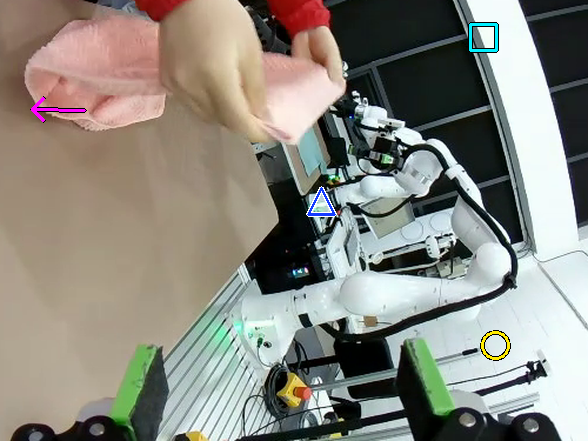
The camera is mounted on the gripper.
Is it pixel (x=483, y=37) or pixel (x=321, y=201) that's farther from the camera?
Pixel (x=483, y=37).
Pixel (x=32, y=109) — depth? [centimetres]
About 46cm.
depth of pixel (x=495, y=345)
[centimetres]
About 283cm.
